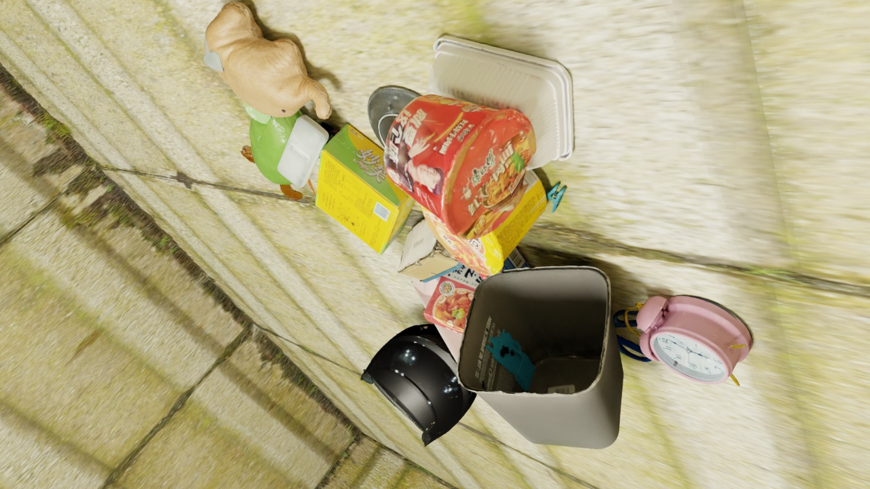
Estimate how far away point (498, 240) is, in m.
0.743
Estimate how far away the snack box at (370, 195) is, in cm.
105.4
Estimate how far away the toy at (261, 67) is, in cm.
92.7
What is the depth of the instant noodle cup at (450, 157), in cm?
64.7
